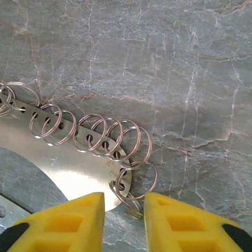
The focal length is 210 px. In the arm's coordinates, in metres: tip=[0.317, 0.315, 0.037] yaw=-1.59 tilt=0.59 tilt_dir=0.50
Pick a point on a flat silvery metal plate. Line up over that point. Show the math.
Flat silvery metal plate: at (17, 152)
Spot straight below the gripper: (135, 191)
Error right in the image ≈ -0.078 m
Error up in the image ≈ 0.019 m
Image right, in the arm's axes = (cos(yaw), sin(yaw)) = (cos(-1.59), sin(-1.59)) = (-0.019, -1.000)
Image up, in the arm's axes = (-sin(yaw), cos(yaw)) = (1.000, -0.019)
Move = error right × image right + error up × image up = -0.078 × (-0.019, -1.000) + 0.019 × (1.000, -0.019) = (0.020, 0.078) m
New position = tip + move = (0.317, 0.315) + (0.020, 0.078) = (0.337, 0.393) m
Length of the move = √(0.020² + 0.078²) = 0.081 m
Lined up to begin with (within 0.02 m)? 0.081 ≥ 0.02, so no
